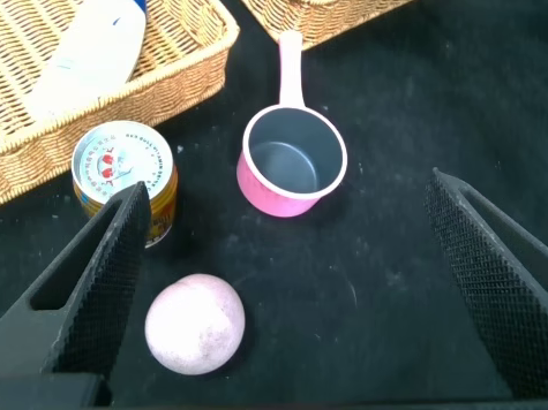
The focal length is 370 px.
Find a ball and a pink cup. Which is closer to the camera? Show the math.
Ball: at (196, 318), depth ≈ 24.3 cm
Pink cup: at (291, 169), depth ≈ 35.1 cm
Comparison: 24.3 < 35.1
Closer: ball
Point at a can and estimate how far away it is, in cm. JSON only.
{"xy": [121, 156], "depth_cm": 23.3}
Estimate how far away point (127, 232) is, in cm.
10.2
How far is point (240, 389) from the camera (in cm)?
27.6
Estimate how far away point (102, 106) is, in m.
0.268
